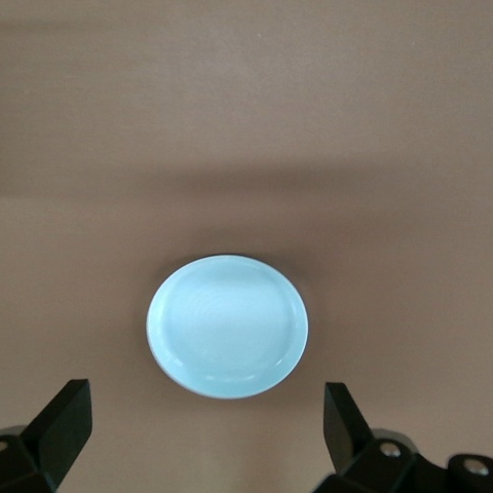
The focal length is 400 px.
fingertip distance (the pale blue plate @ 227,324) = 308mm
